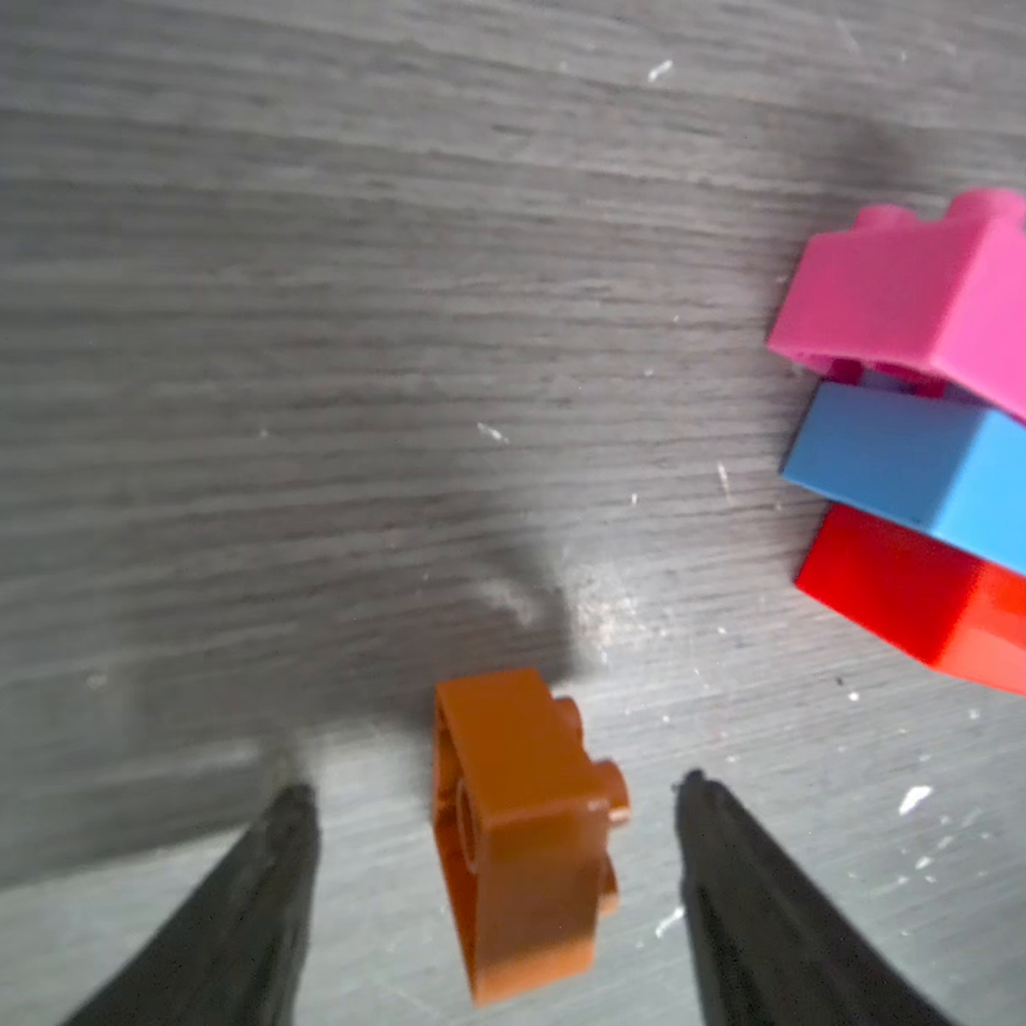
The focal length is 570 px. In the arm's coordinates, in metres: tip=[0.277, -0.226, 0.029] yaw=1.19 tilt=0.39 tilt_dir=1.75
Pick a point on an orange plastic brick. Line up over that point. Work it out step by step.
Orange plastic brick: at (525, 803)
Going straight down, the gripper lands at: (488, 822)
Gap right in the image ~ -0.001 m
Gap up in the image ~ 0.018 m
Image right, in the arm's axes = (cos(yaw), sin(yaw)) = (cos(1.19), sin(1.19)) = (0.372, 0.928)
Image up, in the arm's axes = (-sin(yaw), cos(yaw)) = (-0.928, 0.372)
Move = gap right * image right + gap up * image up = -0.001 * (0.372, 0.928) + 0.018 * (-0.928, 0.372) = (-0.017, 0.006) m
New position = tip + move = (0.277, -0.226) + (-0.017, 0.006) = (0.260, -0.220) m
Distance to move = sqrt((-0.017)**2 + 0.006**2) = 0.018 m
Already lined up (within 0.02 m)? 0.018 < 0.02, so yes
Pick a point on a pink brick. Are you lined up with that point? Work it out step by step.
Pink brick: at (958, 301)
Going straight down, the gripper lands at: (488, 822)
Gap right in the image ~ 0.061 m
Gap up in the image ~ 0.077 m
Image right, in the arm's axes = (cos(yaw), sin(yaw)) = (cos(1.19), sin(1.19)) = (0.372, 0.928)
Image up, in the arm's axes = (-sin(yaw), cos(yaw)) = (-0.928, 0.372)
Move = gap right * image right + gap up * image up = 0.061 * (0.372, 0.928) + 0.077 * (-0.928, 0.372) = (-0.049, 0.085) m
New position = tip + move = (0.277, -0.226) + (-0.049, 0.085) = (0.228, -0.141) m
Distance to move = sqrt((-0.049)**2 + 0.085**2) = 0.098 m
Lined up (within 0.02 m)? 0.098 >= 0.02, so no
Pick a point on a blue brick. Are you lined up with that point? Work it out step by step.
Blue brick: at (935, 464)
Going straight down, the gripper lands at: (488, 822)
Gap right in the image ~ 0.066 m
Gap up in the image ~ 0.056 m
Image right, in the arm's axes = (cos(yaw), sin(yaw)) = (cos(1.19), sin(1.19)) = (0.372, 0.928)
Image up, in the arm's axes = (-sin(yaw), cos(yaw)) = (-0.928, 0.372)
Move = gap right * image right + gap up * image up = 0.066 * (0.372, 0.928) + 0.056 * (-0.928, 0.372) = (-0.027, 0.082) m
New position = tip + move = (0.277, -0.226) + (-0.027, 0.082) = (0.250, -0.144) m
Distance to move = sqrt((-0.027)**2 + 0.082**2) = 0.086 m
Lined up (within 0.02 m)? 0.086 >= 0.02, so no
